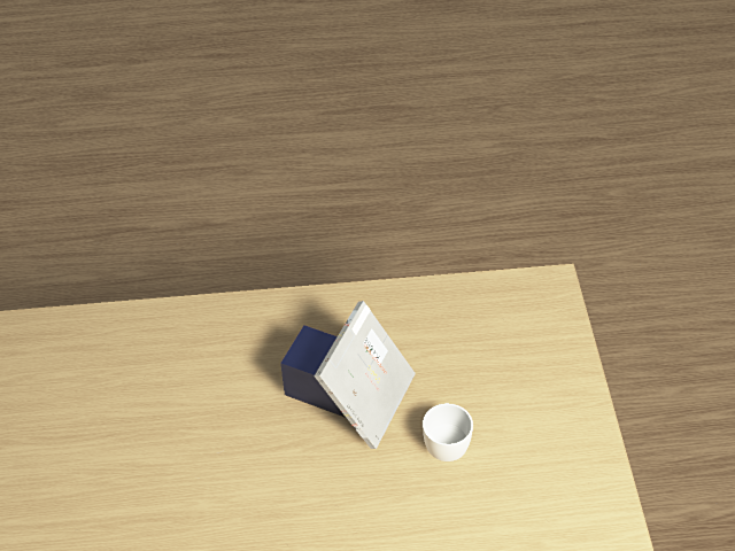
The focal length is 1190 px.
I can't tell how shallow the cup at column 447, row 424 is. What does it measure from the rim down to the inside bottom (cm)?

2.9

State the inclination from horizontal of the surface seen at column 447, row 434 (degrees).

0

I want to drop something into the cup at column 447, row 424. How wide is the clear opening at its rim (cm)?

4.4

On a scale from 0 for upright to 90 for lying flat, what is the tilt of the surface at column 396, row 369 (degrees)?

32

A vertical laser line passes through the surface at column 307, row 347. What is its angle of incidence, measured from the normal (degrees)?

0

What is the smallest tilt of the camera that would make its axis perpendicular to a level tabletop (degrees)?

41

